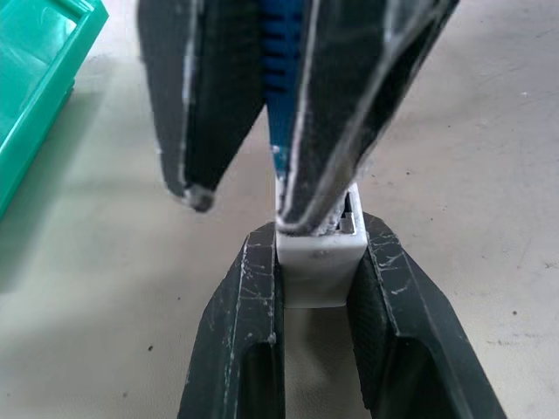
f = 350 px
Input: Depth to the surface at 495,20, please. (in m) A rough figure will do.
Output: 0.15
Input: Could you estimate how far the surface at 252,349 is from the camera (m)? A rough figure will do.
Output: 0.06
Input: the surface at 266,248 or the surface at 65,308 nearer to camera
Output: surface at 266,248
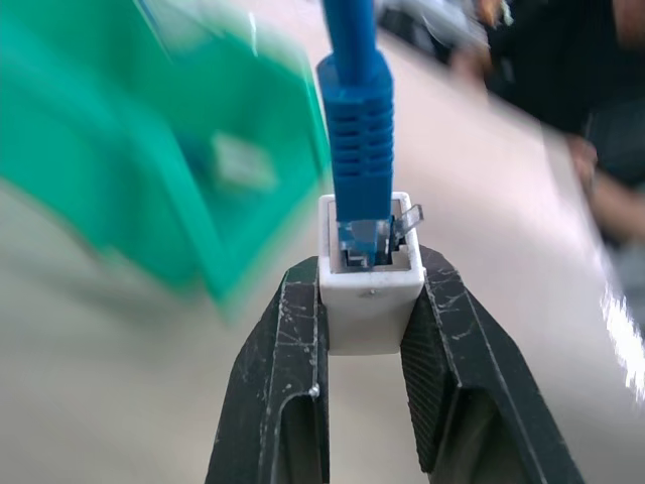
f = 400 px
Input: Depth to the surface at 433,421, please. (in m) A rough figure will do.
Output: 0.06
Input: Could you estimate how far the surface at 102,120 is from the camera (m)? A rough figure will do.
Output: 0.11
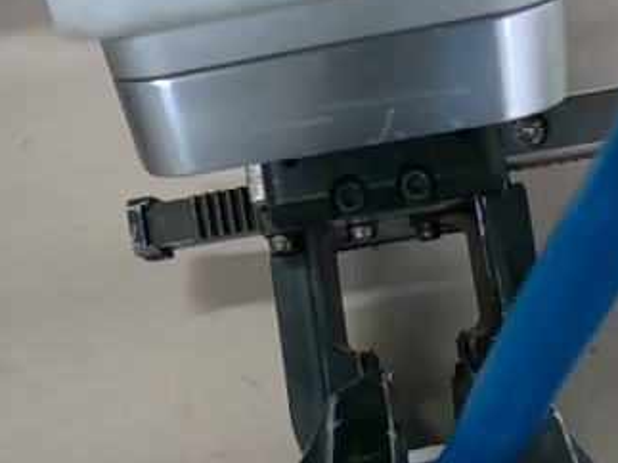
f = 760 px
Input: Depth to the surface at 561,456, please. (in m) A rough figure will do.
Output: 0.07
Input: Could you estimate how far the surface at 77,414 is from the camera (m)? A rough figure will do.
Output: 0.16
